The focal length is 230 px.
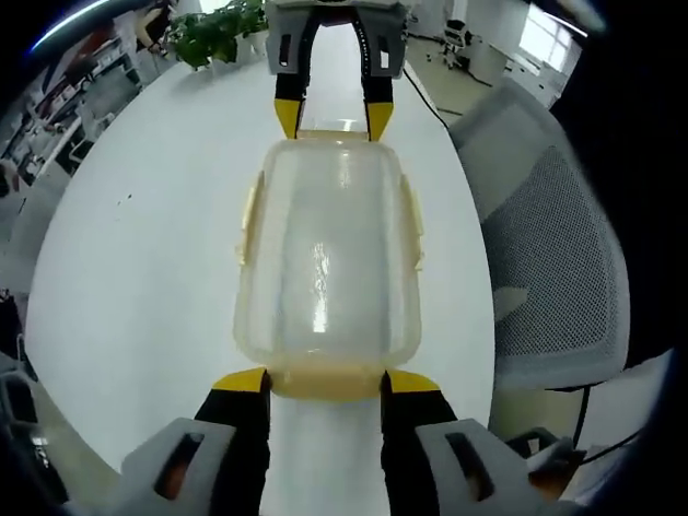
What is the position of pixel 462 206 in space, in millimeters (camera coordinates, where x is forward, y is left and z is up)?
(284, -163, 72)

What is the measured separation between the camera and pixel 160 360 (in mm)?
193

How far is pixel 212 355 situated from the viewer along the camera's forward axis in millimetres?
203

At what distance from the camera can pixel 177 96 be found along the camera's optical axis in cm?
45.5

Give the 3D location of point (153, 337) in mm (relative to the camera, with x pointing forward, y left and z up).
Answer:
(203, 236, -98)

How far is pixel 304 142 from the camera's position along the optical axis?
0.591ft

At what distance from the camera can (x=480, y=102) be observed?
28.6 centimetres

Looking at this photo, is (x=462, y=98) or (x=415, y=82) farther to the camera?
(x=462, y=98)

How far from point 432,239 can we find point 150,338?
0.374 m

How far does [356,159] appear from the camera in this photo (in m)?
0.185

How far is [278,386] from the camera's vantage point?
10.4cm

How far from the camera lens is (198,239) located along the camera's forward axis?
0.255m

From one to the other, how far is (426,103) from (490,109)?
0.528ft

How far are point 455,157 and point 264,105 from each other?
1.240 ft

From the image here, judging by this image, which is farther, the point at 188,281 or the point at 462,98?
the point at 462,98

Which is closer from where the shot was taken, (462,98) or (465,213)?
(465,213)

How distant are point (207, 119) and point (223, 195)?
0.262 meters

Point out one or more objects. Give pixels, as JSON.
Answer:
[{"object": "potted plant", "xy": [212, 30]}, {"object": "clear plastic container", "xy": [327, 259]}, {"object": "grey mesh chair", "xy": [562, 248]}, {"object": "white table", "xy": [136, 248]}]
